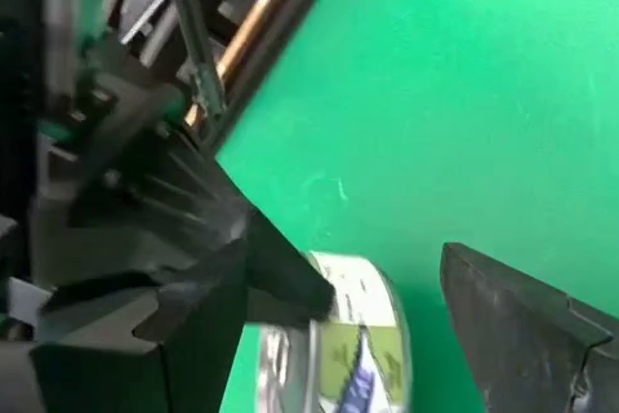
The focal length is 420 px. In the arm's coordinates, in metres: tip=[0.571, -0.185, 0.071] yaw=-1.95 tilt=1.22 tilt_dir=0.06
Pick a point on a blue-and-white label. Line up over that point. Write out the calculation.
Blue-and-white label: pixel (339, 349)
Where the gripper would land: (497, 321)
Error right in the image ≈ -0.017 m
Error up in the image ≈ -0.017 m
Image right, in the arm's axes = (cos(yaw), sin(yaw)) = (cos(-1.95), sin(-1.95)) = (-0.370, -0.929)
Image up, in the arm's axes = (-sin(yaw), cos(yaw)) = (0.929, -0.370)
Move = error right × image right + error up × image up = -0.017 × (-0.370, -0.929) + (-0.017) × (0.929, -0.370) = (-0.010, 0.022) m
New position = tip + move = (0.571, -0.185) + (-0.010, 0.022) = (0.561, -0.163) m
Distance to move = √((-0.010)² + 0.022²) = 0.024 m
Lined up to begin with (within 0.02 m)? 0.024 ≥ 0.02, so no
